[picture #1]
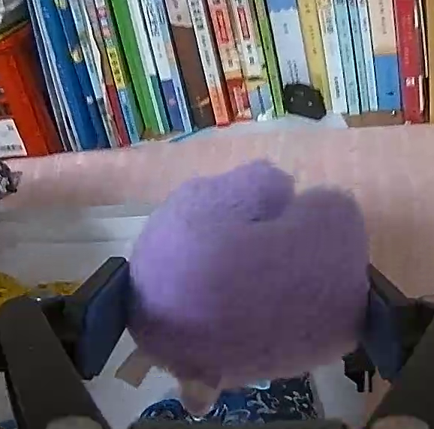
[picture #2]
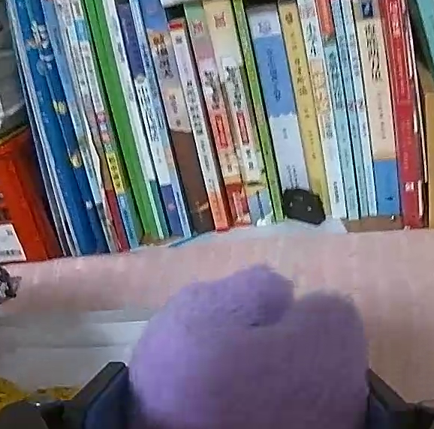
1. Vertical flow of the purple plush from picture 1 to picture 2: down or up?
Down.
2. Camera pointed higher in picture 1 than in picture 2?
No.
